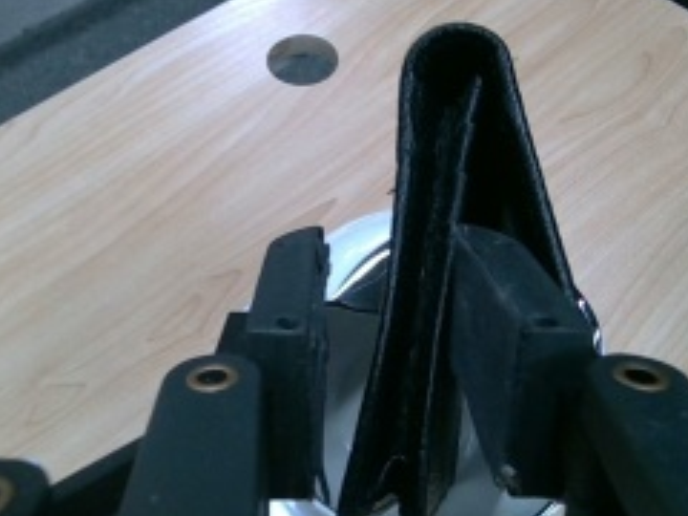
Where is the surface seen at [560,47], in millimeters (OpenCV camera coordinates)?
(153, -149, 440)

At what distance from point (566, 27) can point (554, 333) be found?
1.429 feet

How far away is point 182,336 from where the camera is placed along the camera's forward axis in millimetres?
327

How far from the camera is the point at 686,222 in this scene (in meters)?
0.370

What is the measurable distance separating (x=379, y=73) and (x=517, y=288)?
36.4 cm

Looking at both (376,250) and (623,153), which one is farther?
(623,153)

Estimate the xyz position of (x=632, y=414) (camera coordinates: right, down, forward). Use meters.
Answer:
(0.030, 0.016, 0.066)

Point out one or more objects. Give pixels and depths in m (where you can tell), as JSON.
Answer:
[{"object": "wallet", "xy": [465, 187]}, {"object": "bowl", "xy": [351, 273], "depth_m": 0.215}]

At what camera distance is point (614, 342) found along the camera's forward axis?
33.1cm

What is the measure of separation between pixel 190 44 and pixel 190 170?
0.112 metres

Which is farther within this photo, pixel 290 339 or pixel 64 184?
pixel 64 184

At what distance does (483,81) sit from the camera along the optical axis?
102mm

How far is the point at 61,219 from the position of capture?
0.361 meters

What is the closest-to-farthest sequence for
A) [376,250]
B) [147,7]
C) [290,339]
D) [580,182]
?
1. [290,339]
2. [376,250]
3. [580,182]
4. [147,7]

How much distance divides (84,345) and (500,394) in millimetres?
289

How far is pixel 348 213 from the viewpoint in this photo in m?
0.368

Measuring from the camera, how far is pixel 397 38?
0.441 meters

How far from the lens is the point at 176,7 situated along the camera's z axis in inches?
52.24
